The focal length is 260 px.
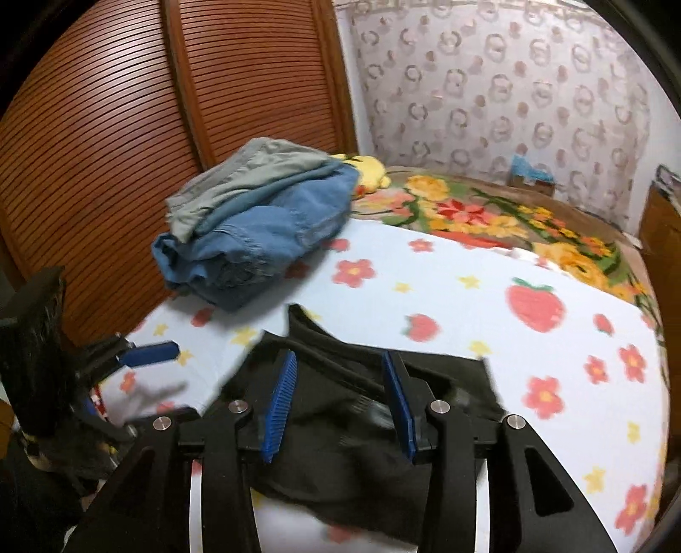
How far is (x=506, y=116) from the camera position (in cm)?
123.0

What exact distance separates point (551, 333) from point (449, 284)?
0.134 meters

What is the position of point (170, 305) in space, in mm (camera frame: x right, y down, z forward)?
(-250, 21, 347)

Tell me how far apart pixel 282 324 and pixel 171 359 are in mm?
125

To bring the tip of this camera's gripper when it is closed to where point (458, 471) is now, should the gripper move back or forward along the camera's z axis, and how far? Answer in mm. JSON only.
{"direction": "back", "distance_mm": 79}

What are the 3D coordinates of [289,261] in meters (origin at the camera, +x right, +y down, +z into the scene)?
(-0.052, -0.032, 0.288)

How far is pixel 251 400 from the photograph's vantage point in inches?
3.24

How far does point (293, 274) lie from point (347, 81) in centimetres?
194.5

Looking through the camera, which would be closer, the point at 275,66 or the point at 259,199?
the point at 259,199

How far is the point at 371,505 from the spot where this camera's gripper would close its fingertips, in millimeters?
109

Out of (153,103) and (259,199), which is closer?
(259,199)

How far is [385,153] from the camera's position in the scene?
6.598ft

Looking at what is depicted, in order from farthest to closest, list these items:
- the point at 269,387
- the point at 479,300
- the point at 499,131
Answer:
the point at 499,131 > the point at 479,300 > the point at 269,387

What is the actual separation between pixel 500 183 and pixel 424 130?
680 millimetres

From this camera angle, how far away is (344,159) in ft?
3.614

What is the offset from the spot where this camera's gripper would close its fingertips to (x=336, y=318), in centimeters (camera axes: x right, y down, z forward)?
(-0.3, -0.8, 15.5)

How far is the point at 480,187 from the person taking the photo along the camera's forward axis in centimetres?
108.0

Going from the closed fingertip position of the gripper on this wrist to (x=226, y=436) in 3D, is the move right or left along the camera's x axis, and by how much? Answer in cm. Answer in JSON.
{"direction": "left", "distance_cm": 3.2}

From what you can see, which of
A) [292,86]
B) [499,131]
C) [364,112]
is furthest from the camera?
[364,112]

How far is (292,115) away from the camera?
89.4cm

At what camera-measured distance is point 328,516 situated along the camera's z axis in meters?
0.138

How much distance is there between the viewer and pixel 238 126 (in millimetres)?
734

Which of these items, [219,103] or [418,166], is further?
[418,166]

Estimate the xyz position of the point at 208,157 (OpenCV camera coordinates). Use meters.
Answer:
(-0.396, -0.413, 0.689)

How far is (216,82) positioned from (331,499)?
0.983 meters

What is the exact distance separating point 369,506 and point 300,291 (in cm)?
24.6

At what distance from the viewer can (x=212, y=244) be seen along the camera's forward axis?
250 mm
